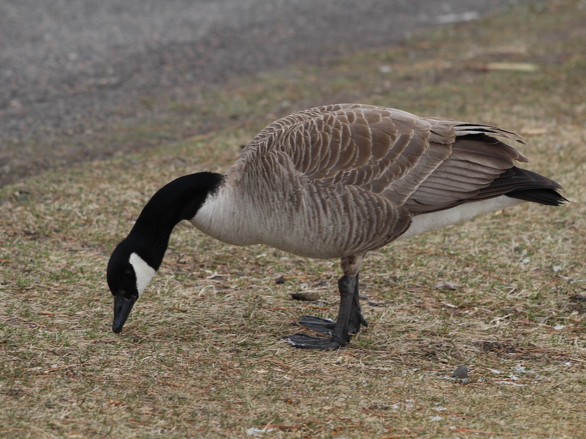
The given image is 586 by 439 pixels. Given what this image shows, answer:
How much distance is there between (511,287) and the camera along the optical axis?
10.0 meters

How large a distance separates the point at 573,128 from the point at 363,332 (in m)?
8.05

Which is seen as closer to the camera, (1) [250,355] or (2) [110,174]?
(1) [250,355]

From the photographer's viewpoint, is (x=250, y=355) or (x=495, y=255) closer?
(x=250, y=355)

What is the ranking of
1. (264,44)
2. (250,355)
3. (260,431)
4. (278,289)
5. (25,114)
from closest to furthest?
1. (260,431)
2. (250,355)
3. (278,289)
4. (25,114)
5. (264,44)

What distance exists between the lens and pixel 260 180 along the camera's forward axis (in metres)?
8.27

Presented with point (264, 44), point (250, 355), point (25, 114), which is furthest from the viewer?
point (264, 44)

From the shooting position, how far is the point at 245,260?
10.8 metres

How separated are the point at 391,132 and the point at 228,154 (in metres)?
6.32

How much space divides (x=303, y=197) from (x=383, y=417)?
63.0 inches

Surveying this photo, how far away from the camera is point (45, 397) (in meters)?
6.89

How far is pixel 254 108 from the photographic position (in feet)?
59.1

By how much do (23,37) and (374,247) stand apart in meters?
14.3

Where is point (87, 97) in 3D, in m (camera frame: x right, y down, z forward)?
(-2.64, -1.56, 18.20)

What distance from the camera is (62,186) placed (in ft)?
42.1

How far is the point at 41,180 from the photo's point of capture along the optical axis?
13.1 metres

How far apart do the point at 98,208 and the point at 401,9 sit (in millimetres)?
17515

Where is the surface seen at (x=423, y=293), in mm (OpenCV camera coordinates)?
(917, 518, 9963)

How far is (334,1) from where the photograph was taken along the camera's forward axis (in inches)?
1135

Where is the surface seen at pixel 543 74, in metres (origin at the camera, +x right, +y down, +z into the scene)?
(3.59, -2.08, 20.37)

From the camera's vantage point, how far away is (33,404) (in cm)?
676

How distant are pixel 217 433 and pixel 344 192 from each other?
2.03 meters

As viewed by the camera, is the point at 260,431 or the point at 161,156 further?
the point at 161,156
